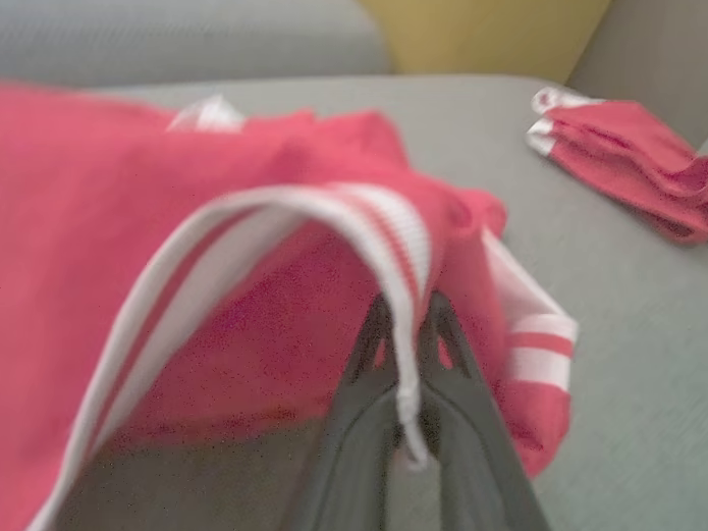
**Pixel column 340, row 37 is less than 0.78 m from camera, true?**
yep

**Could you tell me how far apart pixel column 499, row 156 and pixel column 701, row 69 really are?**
0.496 m

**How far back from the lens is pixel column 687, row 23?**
0.623 m

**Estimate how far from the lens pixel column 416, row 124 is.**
0.361 m

